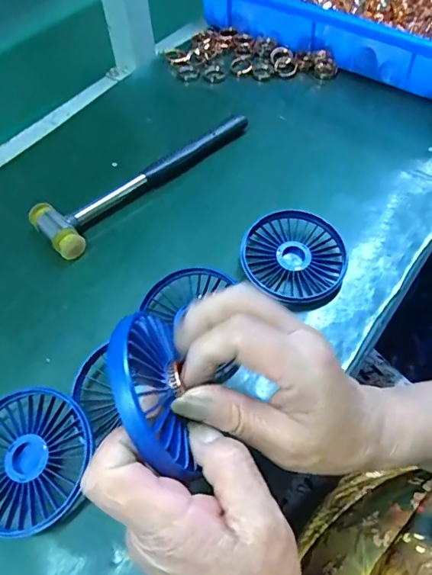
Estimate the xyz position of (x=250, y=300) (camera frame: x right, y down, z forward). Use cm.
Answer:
(1.7, 0.7, 22.7)

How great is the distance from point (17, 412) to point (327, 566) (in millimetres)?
234

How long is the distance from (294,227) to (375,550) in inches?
9.92

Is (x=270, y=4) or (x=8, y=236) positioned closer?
(x=8, y=236)

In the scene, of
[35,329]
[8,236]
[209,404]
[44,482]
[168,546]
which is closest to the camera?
[168,546]

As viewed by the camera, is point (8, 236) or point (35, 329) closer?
point (35, 329)

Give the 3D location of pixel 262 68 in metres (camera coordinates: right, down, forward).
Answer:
(0.054, -0.259, 0.535)

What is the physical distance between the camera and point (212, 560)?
17.7 centimetres

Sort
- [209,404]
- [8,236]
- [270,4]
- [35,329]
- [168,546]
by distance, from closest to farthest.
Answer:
[168,546], [209,404], [35,329], [8,236], [270,4]

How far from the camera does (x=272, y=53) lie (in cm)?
54.0

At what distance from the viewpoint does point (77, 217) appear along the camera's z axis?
40.5cm

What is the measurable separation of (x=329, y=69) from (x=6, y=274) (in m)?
0.419

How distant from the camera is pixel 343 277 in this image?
0.378 metres

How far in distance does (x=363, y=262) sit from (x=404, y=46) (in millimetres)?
247

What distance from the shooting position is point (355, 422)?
8.89 inches

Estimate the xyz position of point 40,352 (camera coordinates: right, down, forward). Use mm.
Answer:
(-135, 50, 349)

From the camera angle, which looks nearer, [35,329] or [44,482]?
[44,482]

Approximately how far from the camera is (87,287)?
384 mm

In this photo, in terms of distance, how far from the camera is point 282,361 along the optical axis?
212mm

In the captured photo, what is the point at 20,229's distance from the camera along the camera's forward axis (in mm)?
422

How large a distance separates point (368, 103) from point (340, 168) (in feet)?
0.373

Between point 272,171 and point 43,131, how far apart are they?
0.830ft

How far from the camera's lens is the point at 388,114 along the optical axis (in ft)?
1.607
